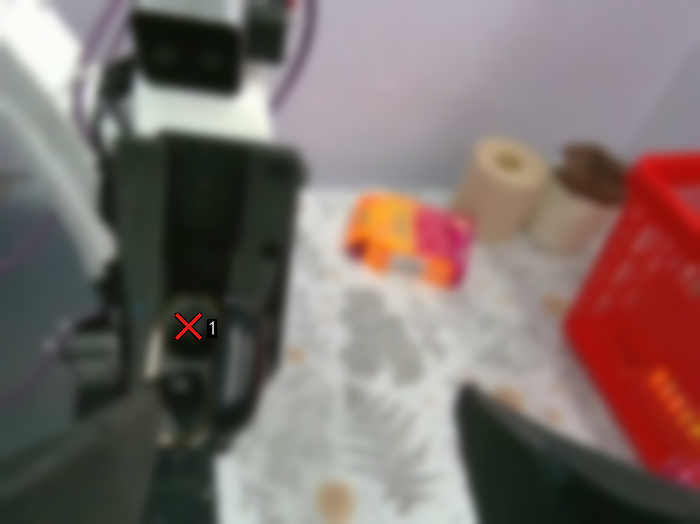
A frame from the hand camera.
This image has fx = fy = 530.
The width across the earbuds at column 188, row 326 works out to 1.8 cm.
